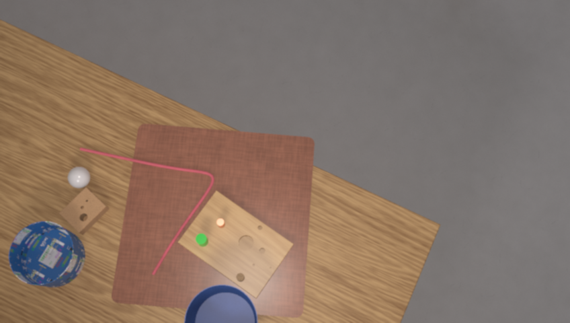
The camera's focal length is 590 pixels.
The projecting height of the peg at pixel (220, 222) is 3 cm.
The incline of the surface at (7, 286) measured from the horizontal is 0 degrees.
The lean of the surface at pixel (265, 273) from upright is 90 degrees.
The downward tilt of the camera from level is 73 degrees.
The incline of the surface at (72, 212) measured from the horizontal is 0 degrees.
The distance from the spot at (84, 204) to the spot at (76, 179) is 5 cm.
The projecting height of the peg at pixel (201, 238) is 3 cm.
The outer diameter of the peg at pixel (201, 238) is 2 cm.
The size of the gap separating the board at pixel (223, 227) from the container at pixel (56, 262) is 18 cm.
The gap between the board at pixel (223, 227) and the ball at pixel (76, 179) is 22 cm.
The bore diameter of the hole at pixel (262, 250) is 1 cm.
